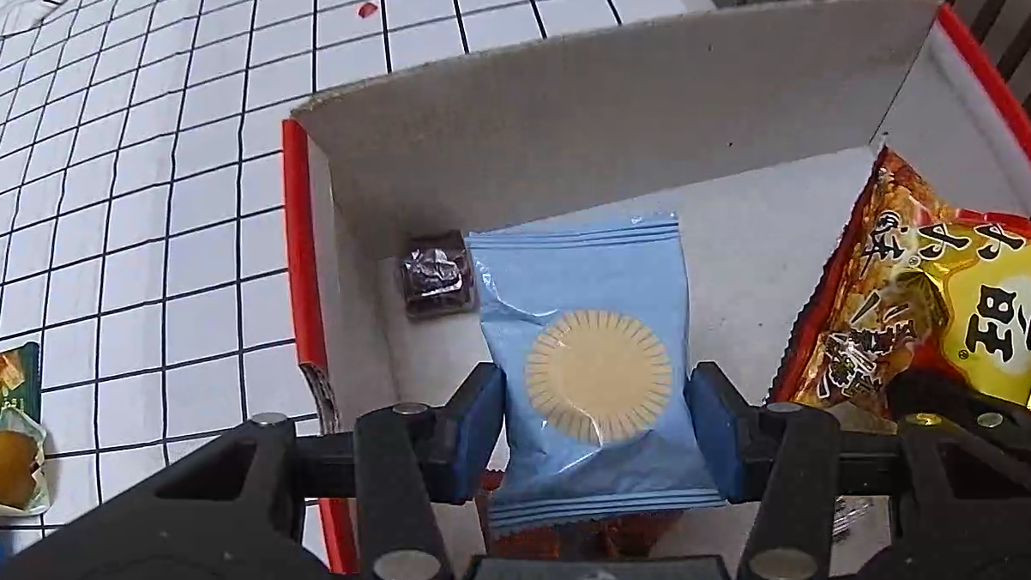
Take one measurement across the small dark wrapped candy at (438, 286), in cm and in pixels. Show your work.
True size: about 3.5 cm
Opposite edges: (430, 237), (443, 316)
Apparent size = sqrt((443 - 430)^2 + (316 - 237)^2) = 80 px
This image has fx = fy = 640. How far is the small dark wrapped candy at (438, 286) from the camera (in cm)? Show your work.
Depth = focal length * true size / apparent size = 640 * 3.5 / 80 = 28.0 cm
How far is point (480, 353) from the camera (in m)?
0.270
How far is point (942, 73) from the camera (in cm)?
25.7
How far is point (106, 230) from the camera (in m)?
0.293
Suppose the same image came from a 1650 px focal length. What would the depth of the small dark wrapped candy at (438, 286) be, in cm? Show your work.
Depth = focal length * true size / apparent size = 1650 * 3.5 / 80 = 72.2 cm
